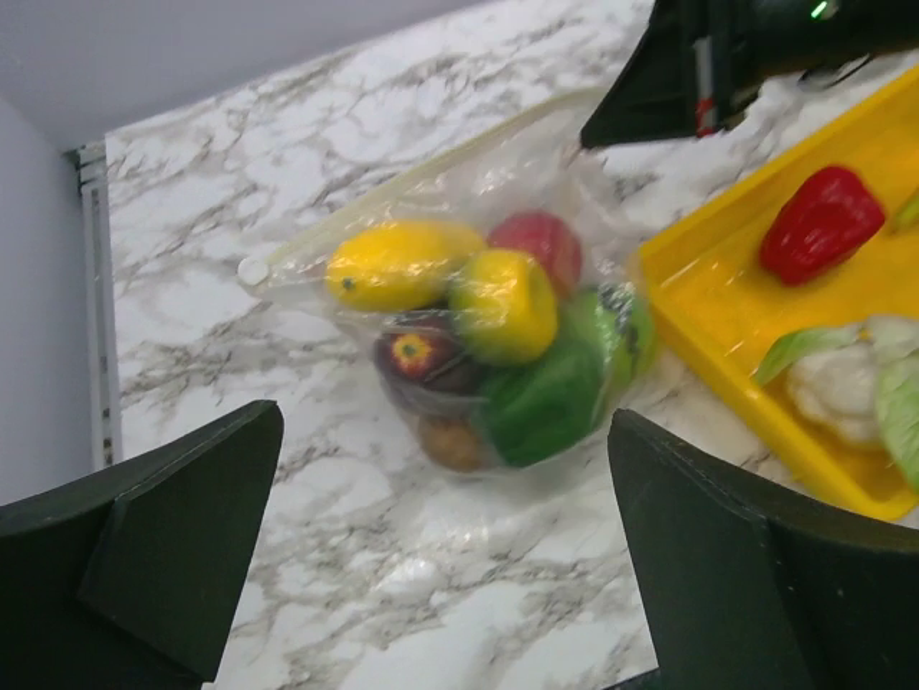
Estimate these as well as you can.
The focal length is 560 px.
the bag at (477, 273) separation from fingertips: 16.6 centimeters
